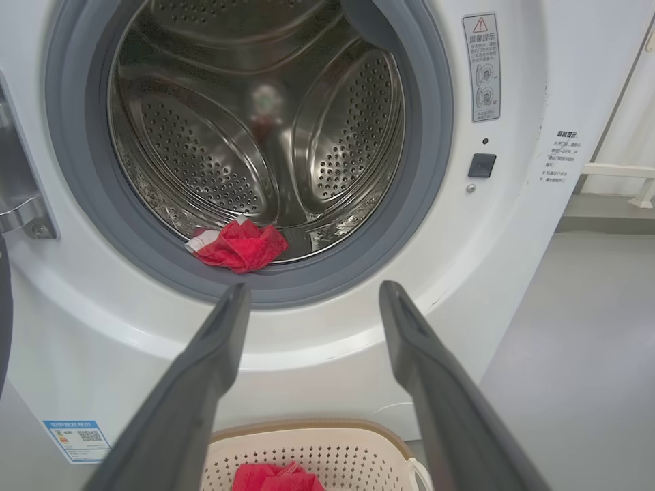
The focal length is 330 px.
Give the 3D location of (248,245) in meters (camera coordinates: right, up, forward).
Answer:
(-0.097, 0.000, 0.404)

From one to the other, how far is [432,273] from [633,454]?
588mm

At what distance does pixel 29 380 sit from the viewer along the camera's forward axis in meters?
0.358

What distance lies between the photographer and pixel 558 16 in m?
0.254

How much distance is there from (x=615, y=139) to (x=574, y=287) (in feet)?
2.870

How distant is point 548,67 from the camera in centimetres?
27.2

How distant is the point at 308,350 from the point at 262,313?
80 mm

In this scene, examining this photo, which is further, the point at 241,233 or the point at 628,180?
the point at 628,180

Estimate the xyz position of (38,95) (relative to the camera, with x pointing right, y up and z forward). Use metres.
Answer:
(-0.223, 0.117, 0.245)

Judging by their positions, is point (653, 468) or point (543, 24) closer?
point (543, 24)

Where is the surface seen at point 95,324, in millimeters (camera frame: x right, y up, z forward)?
(-246, -84, 334)

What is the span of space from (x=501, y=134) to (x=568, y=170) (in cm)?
7.5

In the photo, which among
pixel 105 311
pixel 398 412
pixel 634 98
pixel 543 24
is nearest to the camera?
pixel 543 24

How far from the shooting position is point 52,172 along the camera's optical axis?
0.273m

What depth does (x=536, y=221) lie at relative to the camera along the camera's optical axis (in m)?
0.344

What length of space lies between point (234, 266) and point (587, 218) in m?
1.543

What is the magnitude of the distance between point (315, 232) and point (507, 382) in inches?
22.62

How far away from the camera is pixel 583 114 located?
0.296m

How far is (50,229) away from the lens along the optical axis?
0.292 m

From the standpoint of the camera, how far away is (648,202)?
1511 millimetres

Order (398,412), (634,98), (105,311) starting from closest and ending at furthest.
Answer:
(105,311) → (398,412) → (634,98)

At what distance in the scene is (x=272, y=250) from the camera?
0.412 metres

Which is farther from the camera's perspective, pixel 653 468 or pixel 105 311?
pixel 653 468
